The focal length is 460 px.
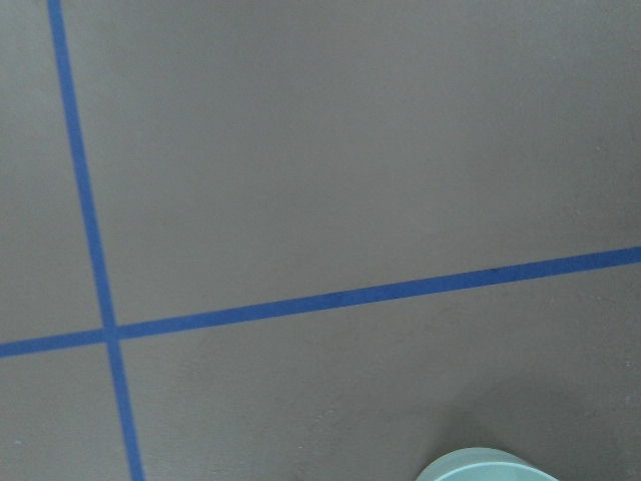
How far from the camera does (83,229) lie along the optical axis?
0.332 meters

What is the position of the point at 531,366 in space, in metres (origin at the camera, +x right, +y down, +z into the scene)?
(0.139, 0.082, 0.307)

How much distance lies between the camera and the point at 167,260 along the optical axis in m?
0.328

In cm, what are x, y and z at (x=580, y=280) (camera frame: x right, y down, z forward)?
(17.0, 2.5, 30.4)

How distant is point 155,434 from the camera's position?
1.080ft

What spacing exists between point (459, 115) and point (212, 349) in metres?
0.232

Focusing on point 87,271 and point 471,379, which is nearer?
point 471,379

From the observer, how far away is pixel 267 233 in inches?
12.67

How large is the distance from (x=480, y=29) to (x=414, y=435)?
0.902ft

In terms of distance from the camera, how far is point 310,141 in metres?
0.319

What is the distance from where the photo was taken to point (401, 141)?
12.33 inches

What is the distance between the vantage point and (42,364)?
13.21 inches

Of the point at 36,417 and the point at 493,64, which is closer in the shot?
the point at 493,64

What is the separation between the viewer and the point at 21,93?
1.095ft

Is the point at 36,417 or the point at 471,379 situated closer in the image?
the point at 471,379

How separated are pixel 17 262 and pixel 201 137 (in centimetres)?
16.2

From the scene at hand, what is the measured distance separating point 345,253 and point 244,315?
8.2 cm

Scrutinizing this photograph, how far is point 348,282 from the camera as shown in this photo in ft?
1.040

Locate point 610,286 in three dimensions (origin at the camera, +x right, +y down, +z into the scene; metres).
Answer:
(0.189, 0.028, 0.302)

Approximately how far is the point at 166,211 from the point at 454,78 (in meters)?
0.217

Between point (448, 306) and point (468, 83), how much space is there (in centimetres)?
14.9
